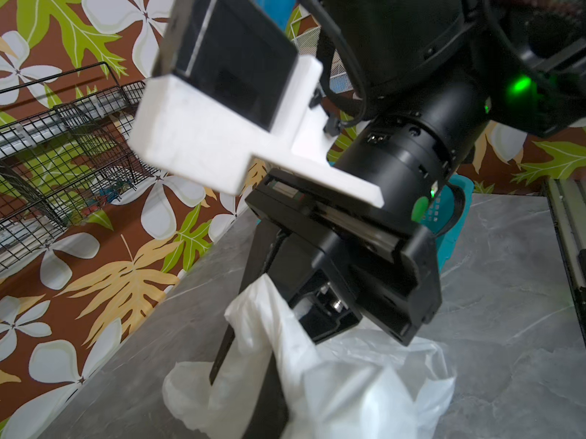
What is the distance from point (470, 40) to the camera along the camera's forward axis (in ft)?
0.377

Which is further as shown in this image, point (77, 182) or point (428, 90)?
point (77, 182)

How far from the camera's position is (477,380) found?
0.323 metres

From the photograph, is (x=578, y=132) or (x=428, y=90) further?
(x=578, y=132)

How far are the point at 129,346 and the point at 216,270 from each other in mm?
221

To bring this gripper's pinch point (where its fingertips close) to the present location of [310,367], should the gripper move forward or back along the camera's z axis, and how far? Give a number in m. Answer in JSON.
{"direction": "back", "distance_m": 0.018}

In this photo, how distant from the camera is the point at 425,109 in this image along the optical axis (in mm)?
127

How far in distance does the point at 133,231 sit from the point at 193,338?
257 millimetres

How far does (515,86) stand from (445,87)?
3.5 centimetres

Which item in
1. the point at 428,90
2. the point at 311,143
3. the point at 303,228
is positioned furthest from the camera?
the point at 428,90

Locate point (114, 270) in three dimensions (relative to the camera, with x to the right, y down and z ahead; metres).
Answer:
(-0.380, 0.100, 0.514)

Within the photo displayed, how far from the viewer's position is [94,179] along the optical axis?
46.1cm

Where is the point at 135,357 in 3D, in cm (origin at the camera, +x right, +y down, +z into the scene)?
(-30.9, 25.3, 47.5)

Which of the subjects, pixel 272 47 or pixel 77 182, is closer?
pixel 272 47

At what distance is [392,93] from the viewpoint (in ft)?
0.410

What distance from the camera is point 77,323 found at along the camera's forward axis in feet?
1.536

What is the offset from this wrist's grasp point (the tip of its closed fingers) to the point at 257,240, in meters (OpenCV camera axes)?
(-0.016, -0.040, 0.031)

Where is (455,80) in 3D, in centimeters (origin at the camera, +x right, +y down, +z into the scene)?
(8.5, -6.8, 13.0)

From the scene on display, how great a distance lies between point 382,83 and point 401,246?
0.263 feet

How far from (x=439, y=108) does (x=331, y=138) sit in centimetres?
7.3

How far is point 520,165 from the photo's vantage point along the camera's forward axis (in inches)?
21.73

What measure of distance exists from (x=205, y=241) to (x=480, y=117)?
0.681m

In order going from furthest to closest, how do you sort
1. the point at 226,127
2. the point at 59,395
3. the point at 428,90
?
1. the point at 59,395
2. the point at 428,90
3. the point at 226,127

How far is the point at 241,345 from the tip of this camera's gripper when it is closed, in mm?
22

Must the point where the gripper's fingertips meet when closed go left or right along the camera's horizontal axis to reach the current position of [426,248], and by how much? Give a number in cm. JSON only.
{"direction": "right", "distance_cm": 4.9}

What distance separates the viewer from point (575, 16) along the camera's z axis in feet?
0.351

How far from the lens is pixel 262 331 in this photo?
0.100 metres
